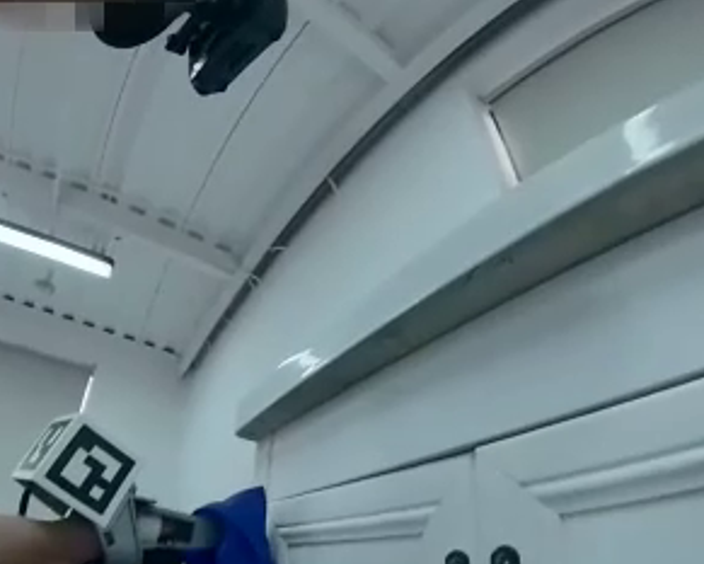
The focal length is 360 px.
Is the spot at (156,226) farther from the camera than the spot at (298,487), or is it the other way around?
spot at (156,226)
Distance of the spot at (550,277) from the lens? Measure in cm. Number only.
21.4
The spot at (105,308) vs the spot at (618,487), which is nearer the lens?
spot at (618,487)
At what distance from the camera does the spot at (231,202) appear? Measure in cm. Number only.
275.4
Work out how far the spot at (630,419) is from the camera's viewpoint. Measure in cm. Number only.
13.4
